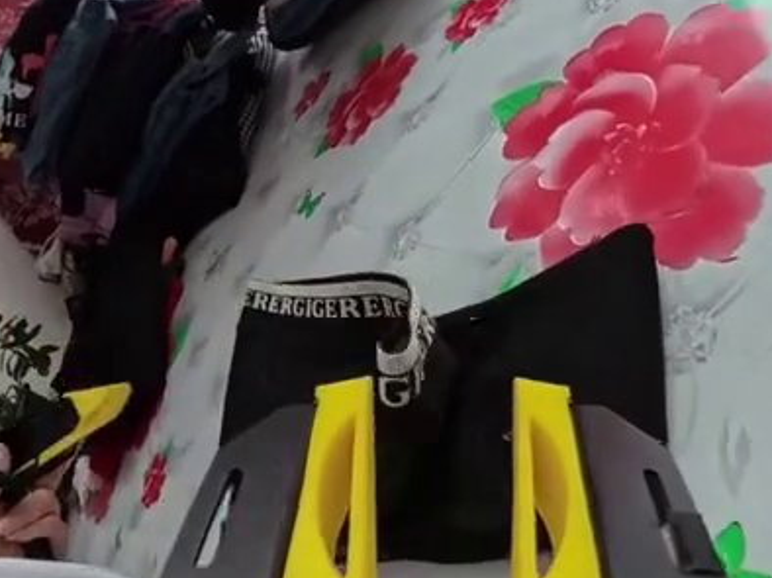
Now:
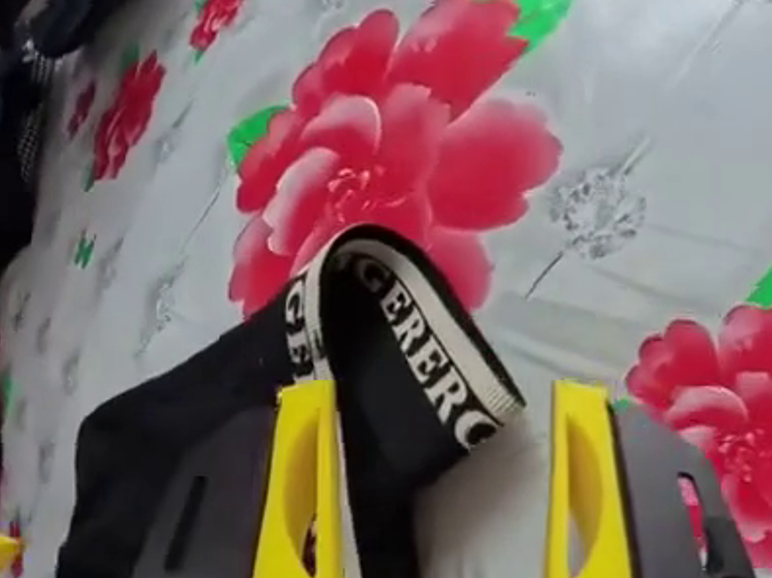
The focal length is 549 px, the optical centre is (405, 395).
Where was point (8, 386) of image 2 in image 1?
[186, 329]
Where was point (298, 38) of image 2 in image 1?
[567, 32]
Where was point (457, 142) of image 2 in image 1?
[728, 105]
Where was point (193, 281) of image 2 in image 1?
[445, 217]
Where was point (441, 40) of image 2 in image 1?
[708, 35]
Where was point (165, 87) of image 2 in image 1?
[416, 71]
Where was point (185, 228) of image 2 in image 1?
[439, 176]
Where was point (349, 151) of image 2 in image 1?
[626, 111]
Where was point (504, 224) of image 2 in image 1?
out of view
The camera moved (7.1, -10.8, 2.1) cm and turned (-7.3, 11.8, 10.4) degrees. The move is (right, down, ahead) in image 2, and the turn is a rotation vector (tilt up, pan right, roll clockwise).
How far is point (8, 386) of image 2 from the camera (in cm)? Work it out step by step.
In image 1: (186, 329)
Lens distortion: too large to triangulate
Estimated depth ~ 70.8 cm
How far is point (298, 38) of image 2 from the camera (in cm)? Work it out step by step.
In image 1: (567, 32)
Lens distortion: too large to triangulate
Estimated depth ~ 33.6 cm
